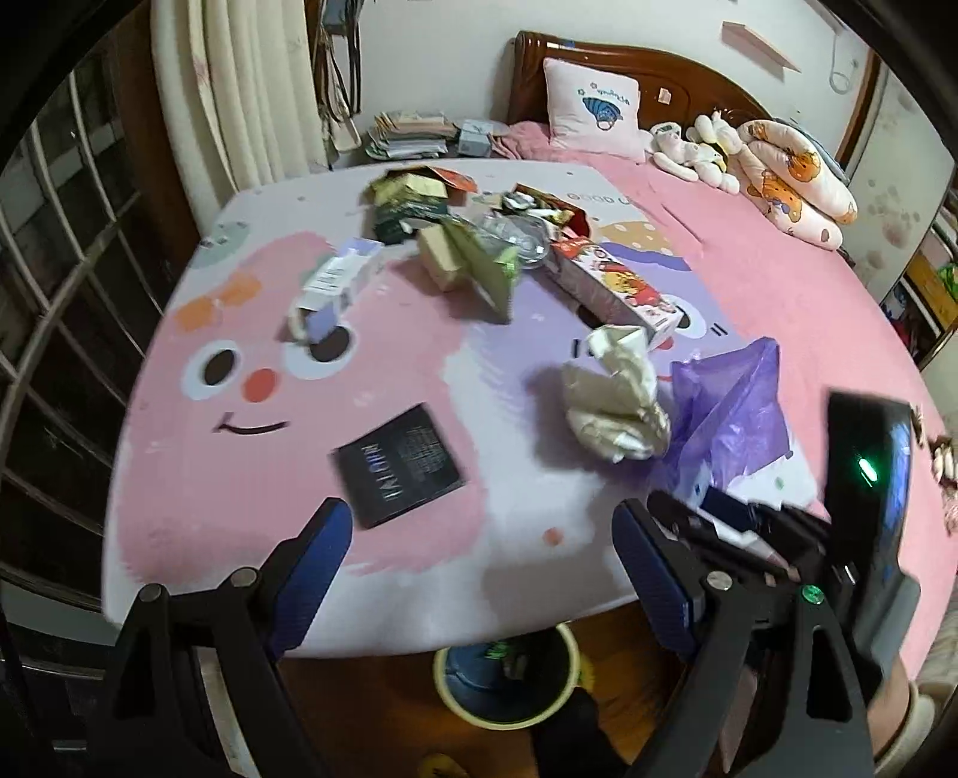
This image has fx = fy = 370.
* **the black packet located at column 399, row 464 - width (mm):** 76
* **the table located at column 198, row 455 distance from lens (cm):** 23
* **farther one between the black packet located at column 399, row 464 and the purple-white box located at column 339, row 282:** purple-white box
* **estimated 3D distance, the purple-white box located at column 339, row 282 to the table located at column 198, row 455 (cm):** 19
